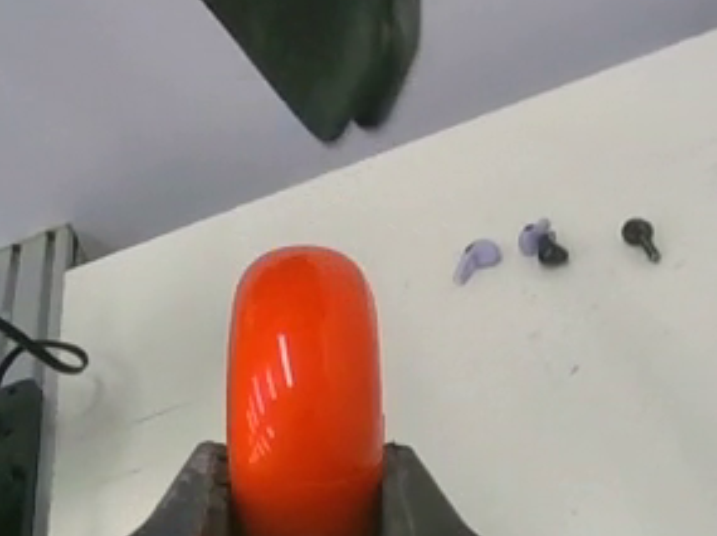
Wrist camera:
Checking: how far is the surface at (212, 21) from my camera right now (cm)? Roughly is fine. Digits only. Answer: 72
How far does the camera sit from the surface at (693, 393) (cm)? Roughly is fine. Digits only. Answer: 43
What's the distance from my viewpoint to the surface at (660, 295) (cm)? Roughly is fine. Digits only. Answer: 50
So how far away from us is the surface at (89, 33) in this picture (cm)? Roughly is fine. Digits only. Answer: 71
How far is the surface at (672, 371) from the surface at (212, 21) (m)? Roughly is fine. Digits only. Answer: 0.43
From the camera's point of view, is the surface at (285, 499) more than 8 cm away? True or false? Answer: true
